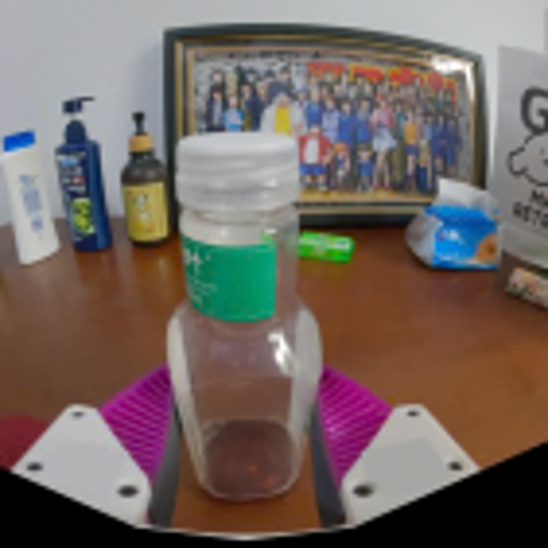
Camera-to-pixel x=91, y=254 range?

Measured from the camera, pixel x=91, y=254 is 46.8 cm away.

Which would the camera see as farther away: pixel x=503, y=316 or pixel x=48, y=204?

In this photo, of pixel x=503, y=316 and pixel x=48, y=204, the more distant one is pixel x=48, y=204.

Find out if pixel x=476, y=460 is farther than 30 cm from the camera
True or false?

false

Depth of pixel x=460, y=5 from the viewer?

The distance from the camera to pixel x=460, y=5 is 47.0 cm.

How far away does pixel x=332, y=126 sit from the point where this was shot?

Relative to the camera, pixel x=332, y=126 sits at a depth of 51.9 cm.

